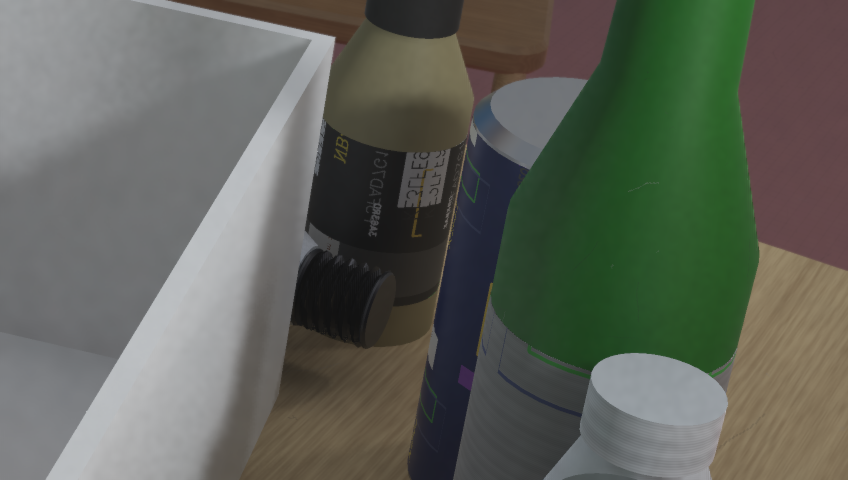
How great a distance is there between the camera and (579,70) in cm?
352.7

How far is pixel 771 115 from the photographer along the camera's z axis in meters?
3.493

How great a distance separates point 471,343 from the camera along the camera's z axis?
0.666 meters

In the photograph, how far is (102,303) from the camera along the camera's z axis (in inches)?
28.85

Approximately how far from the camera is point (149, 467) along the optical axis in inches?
21.37

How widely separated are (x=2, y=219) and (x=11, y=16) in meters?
0.066

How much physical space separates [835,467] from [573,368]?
234 millimetres

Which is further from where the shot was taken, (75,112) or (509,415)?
(75,112)

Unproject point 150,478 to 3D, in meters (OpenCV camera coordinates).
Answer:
(-0.062, 0.054, 0.547)

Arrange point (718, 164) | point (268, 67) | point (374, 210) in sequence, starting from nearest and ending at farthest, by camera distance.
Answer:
point (718, 164), point (268, 67), point (374, 210)

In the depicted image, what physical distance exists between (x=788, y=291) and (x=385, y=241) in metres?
0.178

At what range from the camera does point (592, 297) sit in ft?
1.776

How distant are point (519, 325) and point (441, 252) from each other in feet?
0.737

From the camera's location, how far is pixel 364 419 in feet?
2.422

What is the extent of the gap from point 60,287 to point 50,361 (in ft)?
0.074

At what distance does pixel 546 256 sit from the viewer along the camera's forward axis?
0.545m

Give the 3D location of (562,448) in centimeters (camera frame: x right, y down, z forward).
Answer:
(3.2, 4.8, 55.9)

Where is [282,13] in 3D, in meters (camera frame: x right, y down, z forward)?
(-0.136, -0.217, 2.307)

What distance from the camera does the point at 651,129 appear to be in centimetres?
53.4

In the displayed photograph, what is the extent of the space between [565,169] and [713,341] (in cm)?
5.3

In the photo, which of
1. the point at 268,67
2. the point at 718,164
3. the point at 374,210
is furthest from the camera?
the point at 374,210

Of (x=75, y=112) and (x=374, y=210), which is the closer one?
(x=75, y=112)

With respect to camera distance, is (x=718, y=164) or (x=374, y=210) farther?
(x=374, y=210)
